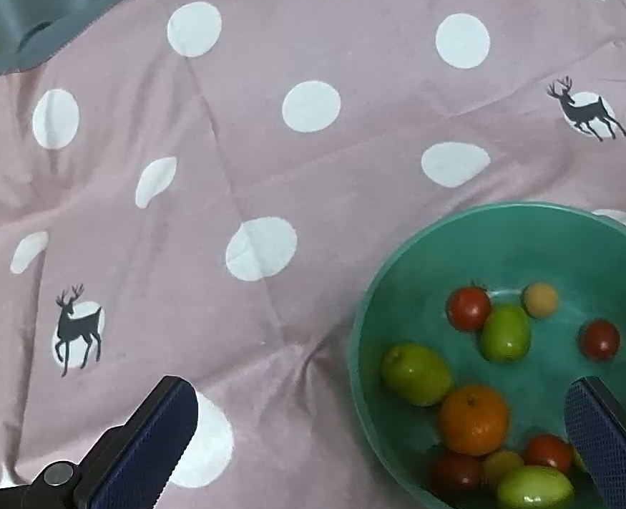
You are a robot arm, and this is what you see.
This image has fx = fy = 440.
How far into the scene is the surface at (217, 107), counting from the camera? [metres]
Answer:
0.495 metres
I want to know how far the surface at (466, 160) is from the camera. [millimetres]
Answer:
402 millimetres
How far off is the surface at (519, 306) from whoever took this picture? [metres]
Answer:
0.287 metres
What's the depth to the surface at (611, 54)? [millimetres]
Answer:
400 millimetres
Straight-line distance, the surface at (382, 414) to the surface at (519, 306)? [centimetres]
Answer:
13.0 centimetres
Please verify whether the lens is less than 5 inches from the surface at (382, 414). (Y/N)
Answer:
N
